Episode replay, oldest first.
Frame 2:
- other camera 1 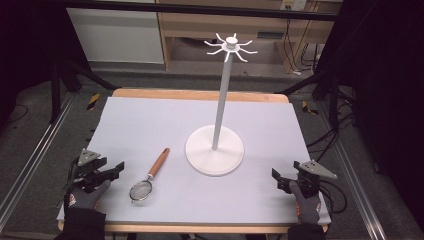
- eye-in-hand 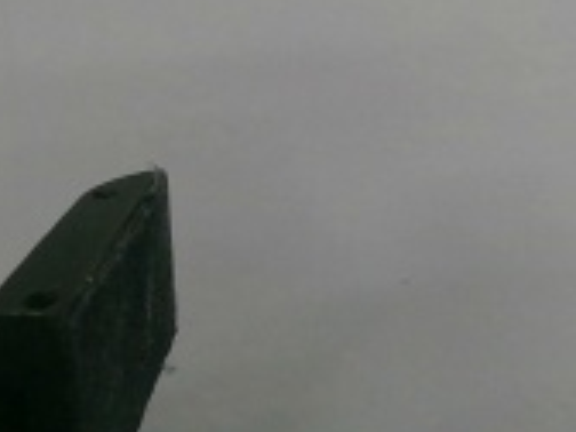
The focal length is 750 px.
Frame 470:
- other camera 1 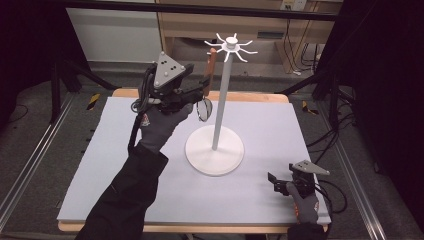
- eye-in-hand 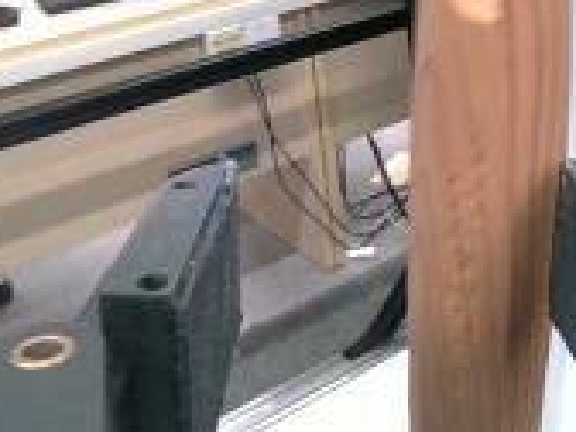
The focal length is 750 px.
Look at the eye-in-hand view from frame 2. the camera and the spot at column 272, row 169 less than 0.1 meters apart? no
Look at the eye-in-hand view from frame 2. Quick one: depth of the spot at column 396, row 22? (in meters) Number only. 0.190
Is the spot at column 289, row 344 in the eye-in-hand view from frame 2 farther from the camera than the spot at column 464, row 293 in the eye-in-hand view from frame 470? yes
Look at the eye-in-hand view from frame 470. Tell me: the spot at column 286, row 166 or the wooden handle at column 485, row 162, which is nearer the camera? wooden handle at column 485, row 162
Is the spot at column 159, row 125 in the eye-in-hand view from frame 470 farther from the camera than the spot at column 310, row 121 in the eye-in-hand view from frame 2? yes
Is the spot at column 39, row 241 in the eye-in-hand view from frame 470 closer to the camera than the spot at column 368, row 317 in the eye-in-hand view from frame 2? no
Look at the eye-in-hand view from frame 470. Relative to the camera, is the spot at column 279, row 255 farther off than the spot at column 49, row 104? yes
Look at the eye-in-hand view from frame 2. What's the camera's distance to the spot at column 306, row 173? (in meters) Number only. 0.163
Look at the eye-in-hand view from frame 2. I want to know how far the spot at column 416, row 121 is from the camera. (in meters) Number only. 0.173
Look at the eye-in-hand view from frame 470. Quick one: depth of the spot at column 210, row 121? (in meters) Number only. 1.518
